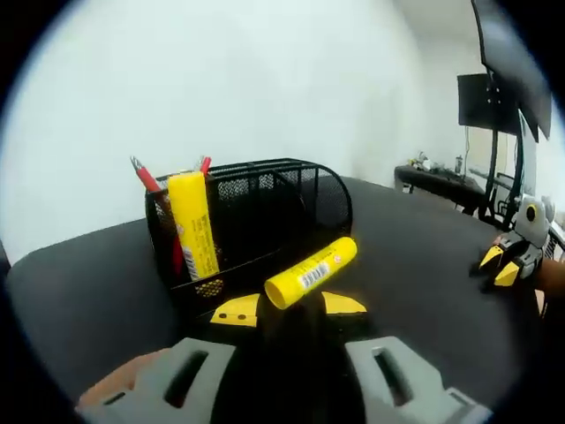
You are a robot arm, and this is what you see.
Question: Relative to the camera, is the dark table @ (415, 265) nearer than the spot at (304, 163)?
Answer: Yep

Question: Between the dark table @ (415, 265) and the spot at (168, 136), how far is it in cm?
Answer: ~47.5 cm

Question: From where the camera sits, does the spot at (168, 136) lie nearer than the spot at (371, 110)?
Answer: Yep

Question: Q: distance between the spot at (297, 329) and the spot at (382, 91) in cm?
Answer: Just about 101.4 cm.

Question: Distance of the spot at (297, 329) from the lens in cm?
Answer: Maybe 12.8 cm.

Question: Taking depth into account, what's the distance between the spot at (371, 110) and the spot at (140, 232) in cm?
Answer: 91.1 cm

